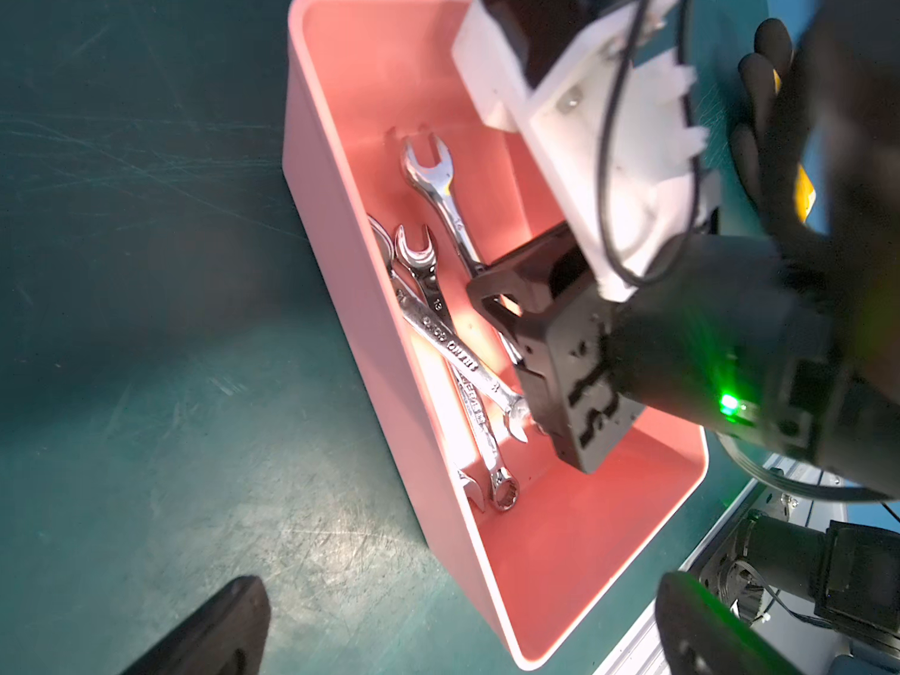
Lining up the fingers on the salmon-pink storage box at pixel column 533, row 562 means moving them 3 centimeters right and 11 centimeters down.
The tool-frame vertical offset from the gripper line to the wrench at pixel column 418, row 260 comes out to 2 centimeters up.
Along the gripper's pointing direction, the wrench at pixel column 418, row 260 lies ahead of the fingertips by 14 centimeters.
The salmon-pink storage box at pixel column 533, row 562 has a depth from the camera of 21 centimeters.
